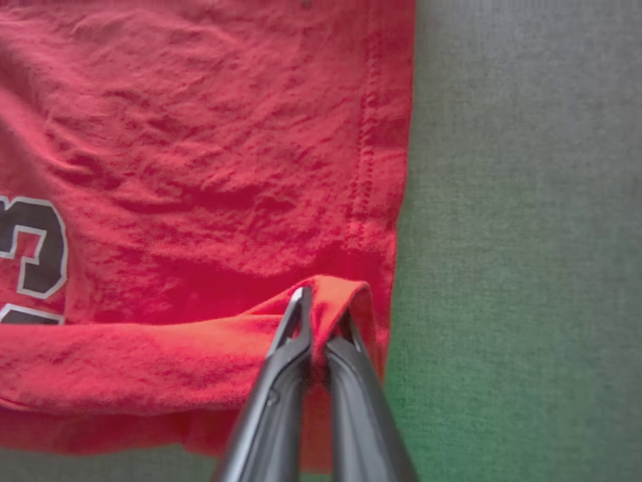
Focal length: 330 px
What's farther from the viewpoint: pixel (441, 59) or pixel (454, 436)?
pixel (441, 59)

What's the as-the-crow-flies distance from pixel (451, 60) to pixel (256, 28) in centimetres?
8.9 cm

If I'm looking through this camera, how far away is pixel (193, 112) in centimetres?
14.8 cm

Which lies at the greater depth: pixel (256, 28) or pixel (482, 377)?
pixel (256, 28)

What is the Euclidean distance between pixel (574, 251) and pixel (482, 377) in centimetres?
5.2 cm

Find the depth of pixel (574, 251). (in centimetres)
11.3 cm

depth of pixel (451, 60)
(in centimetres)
13.2 cm

